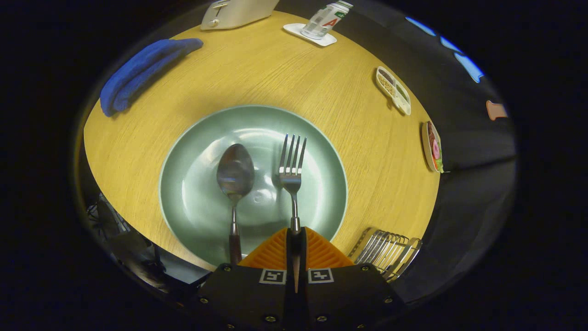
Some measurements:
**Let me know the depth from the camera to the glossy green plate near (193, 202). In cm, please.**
about 12.3 cm

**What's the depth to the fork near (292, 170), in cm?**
about 15.0 cm

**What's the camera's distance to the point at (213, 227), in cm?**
about 12.8 cm

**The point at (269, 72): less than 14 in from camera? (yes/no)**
yes

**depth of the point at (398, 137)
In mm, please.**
about 286 mm

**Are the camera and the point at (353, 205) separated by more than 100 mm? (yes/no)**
yes

